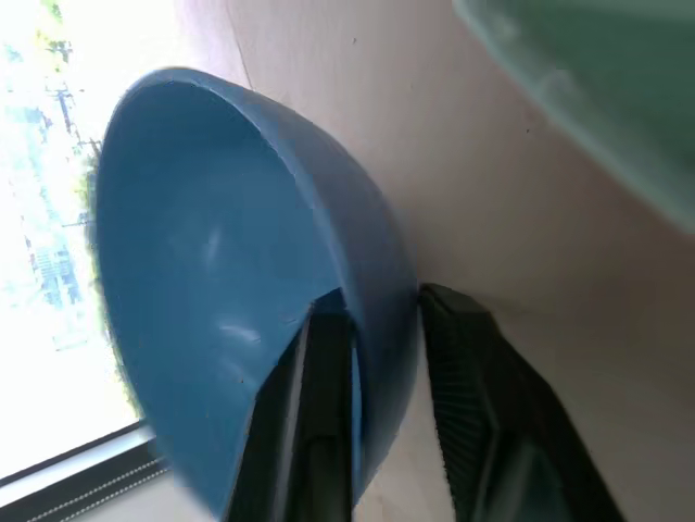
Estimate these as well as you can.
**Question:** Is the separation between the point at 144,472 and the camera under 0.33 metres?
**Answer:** No

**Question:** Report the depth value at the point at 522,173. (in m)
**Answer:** 0.094 metres

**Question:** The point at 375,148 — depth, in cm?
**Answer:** 13.5 centimetres

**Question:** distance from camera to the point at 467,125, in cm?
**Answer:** 10.4 centimetres

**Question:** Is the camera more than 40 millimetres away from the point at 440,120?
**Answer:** Yes

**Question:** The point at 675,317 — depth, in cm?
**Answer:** 7.8 centimetres

